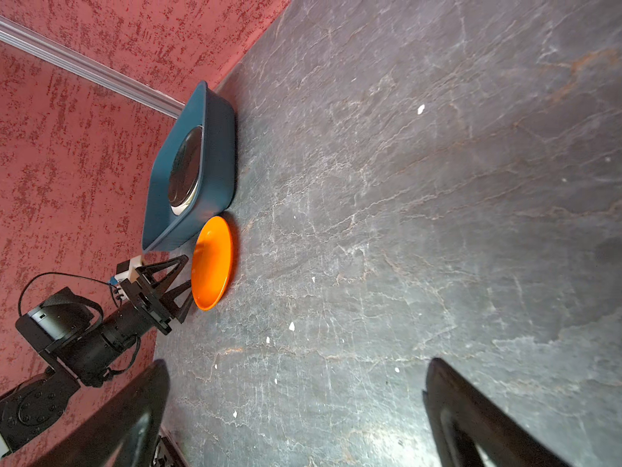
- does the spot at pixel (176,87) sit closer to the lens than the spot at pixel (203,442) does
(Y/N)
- N
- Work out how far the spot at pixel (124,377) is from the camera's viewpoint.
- 62.4 cm
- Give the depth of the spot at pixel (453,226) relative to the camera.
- 19.9 cm
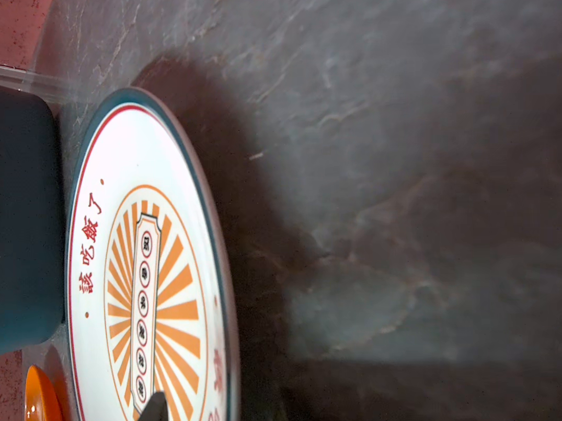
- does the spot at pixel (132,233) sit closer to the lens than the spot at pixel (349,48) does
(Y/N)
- N
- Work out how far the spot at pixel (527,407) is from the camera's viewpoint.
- 6.3 cm
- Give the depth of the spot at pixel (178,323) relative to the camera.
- 13.1 cm
